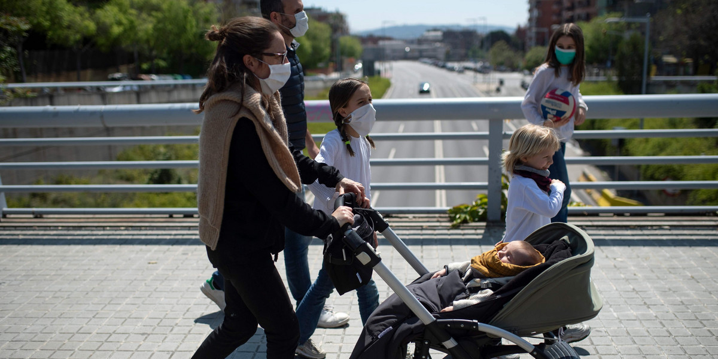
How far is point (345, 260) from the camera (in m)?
2.48
